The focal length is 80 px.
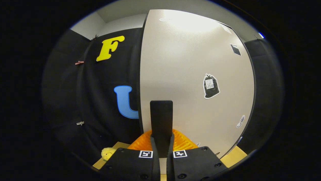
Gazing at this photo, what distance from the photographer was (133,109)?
1.938ft

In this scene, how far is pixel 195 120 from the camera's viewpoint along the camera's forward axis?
137mm

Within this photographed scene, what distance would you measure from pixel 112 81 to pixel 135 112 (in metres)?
0.33

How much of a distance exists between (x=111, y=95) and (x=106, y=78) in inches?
6.91

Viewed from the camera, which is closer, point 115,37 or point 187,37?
point 187,37

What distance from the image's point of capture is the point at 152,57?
0.14 m

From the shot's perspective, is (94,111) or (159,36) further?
(94,111)

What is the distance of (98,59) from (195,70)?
85.8cm

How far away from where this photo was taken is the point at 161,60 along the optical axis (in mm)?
139

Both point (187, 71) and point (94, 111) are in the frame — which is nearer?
point (187, 71)

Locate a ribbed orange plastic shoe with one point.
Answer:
(182, 142)

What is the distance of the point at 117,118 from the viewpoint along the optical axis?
57.5 cm

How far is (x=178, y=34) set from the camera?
0.14m

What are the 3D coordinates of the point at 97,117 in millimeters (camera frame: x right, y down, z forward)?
(-571, 269, 556)

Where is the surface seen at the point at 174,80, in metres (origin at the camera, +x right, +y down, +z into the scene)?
(0.024, -0.020, 0.139)

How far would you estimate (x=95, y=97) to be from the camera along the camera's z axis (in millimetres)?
571

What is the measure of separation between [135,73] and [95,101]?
18.14 inches

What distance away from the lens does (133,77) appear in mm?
609
